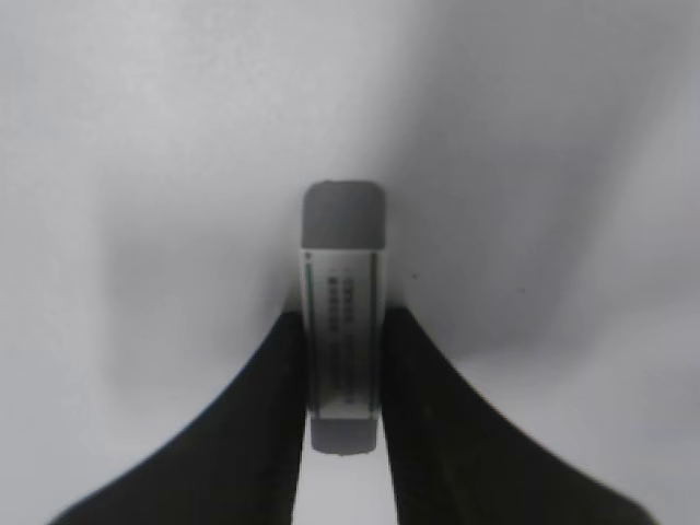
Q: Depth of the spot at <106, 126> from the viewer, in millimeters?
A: 94
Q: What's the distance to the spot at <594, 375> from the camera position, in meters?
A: 0.122
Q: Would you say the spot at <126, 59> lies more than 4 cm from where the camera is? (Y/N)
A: Y
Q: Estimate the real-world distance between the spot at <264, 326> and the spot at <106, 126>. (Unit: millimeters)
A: 51
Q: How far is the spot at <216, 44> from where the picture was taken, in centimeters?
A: 8.6
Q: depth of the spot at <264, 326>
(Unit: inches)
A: 4.6
